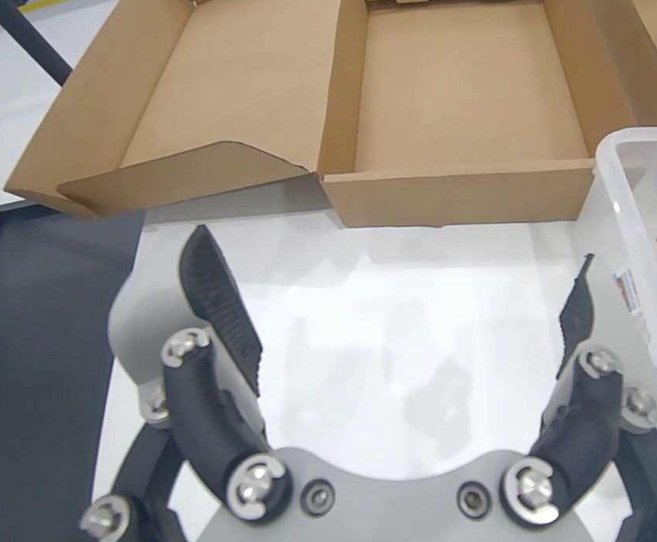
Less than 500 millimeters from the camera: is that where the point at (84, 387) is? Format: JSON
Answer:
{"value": true}
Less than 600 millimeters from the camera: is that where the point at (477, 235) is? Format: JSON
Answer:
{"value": true}
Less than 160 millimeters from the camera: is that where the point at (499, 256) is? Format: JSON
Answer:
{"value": false}
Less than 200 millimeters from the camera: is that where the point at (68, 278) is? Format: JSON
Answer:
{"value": false}
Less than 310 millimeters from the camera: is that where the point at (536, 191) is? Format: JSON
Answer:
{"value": true}
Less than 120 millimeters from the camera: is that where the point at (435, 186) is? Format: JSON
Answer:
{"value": false}
